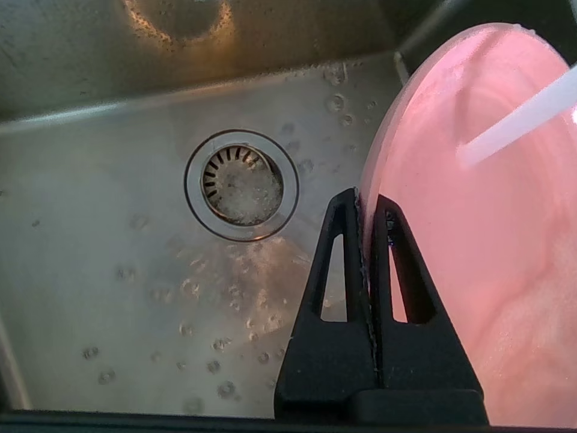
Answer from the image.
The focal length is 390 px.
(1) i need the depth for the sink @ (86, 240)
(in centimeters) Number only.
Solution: 36.6
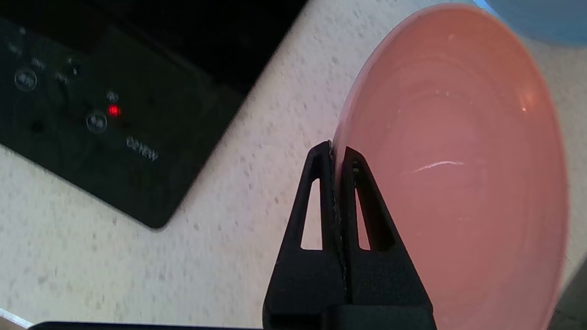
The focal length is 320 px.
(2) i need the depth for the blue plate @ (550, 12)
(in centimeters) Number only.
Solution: 22.1
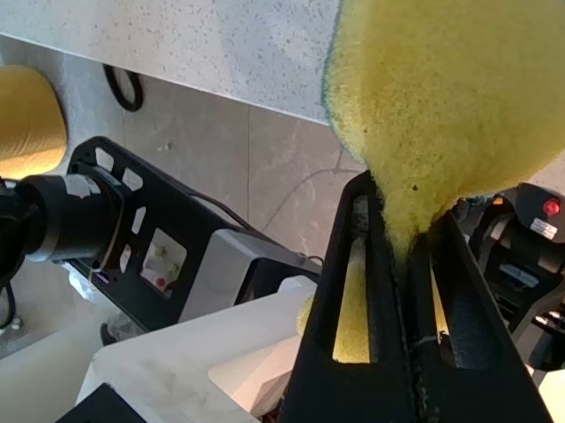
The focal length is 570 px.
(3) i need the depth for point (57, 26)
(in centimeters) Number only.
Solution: 59.2
